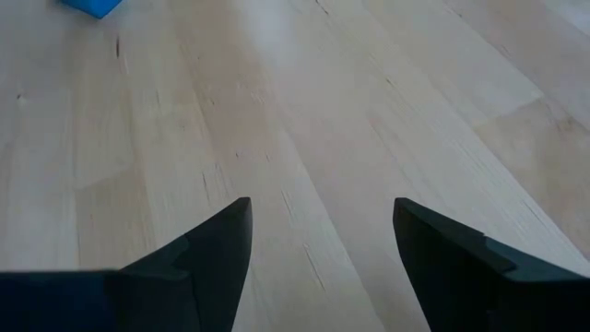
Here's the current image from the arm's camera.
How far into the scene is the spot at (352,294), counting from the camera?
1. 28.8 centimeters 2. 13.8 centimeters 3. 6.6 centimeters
2
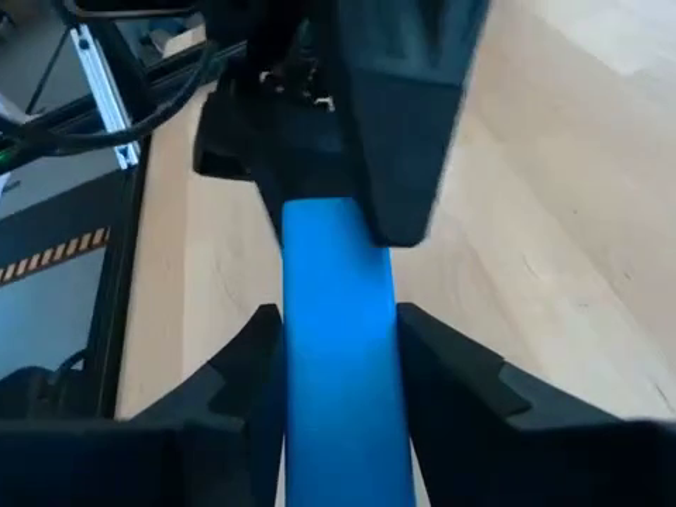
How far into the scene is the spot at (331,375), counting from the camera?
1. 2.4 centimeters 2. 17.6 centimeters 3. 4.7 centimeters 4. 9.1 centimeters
4
